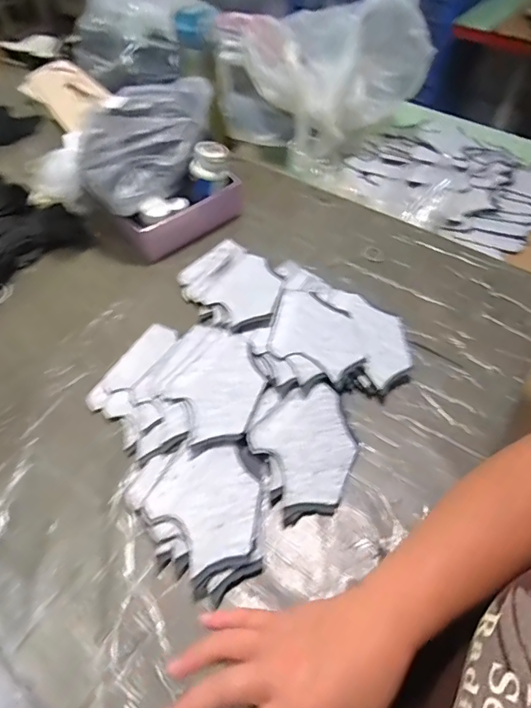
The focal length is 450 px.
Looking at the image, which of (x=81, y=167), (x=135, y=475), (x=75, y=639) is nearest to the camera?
(x=75, y=639)

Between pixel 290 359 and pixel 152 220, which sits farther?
pixel 152 220

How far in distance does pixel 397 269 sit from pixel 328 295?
12.8 cm

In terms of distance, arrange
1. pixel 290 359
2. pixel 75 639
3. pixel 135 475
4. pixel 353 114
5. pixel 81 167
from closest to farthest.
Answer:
pixel 75 639
pixel 135 475
pixel 290 359
pixel 81 167
pixel 353 114

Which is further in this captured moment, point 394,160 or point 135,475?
point 394,160

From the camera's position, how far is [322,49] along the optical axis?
2.735 feet

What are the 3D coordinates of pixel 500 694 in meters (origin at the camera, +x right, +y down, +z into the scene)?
(0.126, 0.183, 0.245)

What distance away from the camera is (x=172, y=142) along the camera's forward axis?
1.971 ft

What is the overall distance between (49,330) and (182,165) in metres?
0.28

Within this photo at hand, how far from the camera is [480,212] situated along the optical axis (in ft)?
2.48

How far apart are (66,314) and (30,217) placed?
0.569ft

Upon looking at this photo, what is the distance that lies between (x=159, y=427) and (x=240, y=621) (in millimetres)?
212

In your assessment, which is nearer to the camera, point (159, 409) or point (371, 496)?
point (371, 496)

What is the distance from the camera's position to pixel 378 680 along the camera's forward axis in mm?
295

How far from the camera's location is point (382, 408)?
0.51 metres

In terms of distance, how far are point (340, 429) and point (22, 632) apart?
1.093ft

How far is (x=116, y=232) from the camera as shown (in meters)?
0.68

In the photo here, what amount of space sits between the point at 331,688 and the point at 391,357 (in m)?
0.33

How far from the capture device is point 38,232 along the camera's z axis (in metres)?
0.66

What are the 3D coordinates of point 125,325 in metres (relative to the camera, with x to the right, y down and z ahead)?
(-0.179, -0.036, 0.588)

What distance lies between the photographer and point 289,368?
0.51m

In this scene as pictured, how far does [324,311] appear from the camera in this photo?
0.56 m

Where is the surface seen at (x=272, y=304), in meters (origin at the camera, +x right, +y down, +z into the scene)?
(0.009, -0.061, 0.559)
